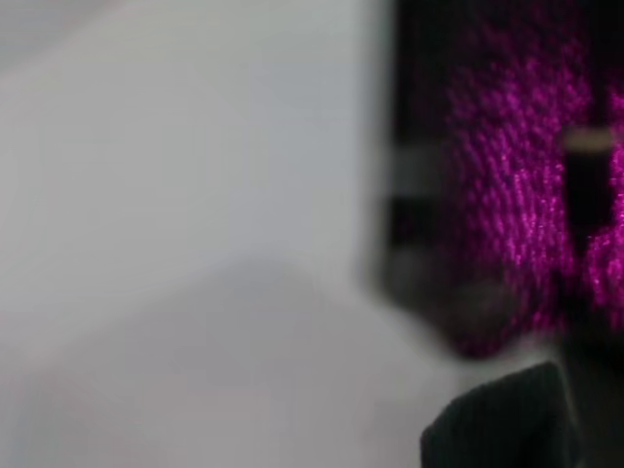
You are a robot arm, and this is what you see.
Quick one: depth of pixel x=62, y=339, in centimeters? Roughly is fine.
roughly 21 cm
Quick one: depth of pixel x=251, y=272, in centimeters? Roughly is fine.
roughly 22 cm
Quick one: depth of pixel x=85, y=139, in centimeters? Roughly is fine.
roughly 24 cm
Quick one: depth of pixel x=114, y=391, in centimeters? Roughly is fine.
roughly 21 cm
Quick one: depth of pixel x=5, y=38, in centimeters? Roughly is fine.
roughly 26 cm
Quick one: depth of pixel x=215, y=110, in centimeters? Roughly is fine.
roughly 25 cm
